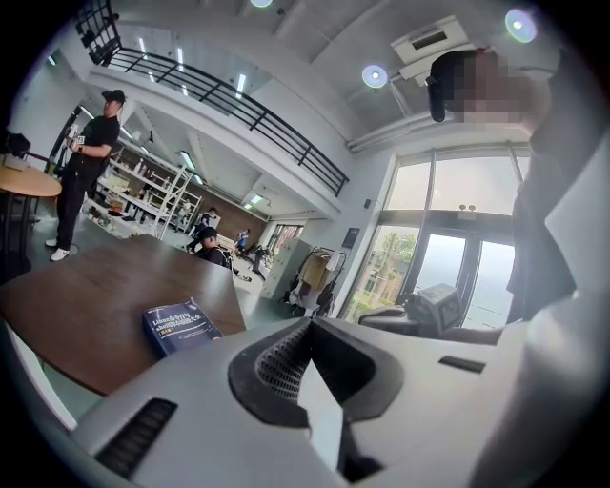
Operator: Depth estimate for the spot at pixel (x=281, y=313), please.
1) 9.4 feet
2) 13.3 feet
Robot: 1
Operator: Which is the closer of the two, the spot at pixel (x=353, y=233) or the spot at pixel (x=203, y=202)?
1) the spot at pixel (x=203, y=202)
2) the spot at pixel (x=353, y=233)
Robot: 2
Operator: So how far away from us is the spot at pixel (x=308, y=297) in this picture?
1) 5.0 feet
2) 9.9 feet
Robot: 2
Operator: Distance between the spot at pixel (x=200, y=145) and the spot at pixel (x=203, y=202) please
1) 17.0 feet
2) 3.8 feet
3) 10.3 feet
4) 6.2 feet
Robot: 3
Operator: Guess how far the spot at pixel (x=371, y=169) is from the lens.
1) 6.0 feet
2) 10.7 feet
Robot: 2
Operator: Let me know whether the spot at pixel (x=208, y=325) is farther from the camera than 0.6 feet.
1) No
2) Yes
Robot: 2
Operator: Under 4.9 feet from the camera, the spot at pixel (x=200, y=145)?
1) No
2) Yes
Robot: 1
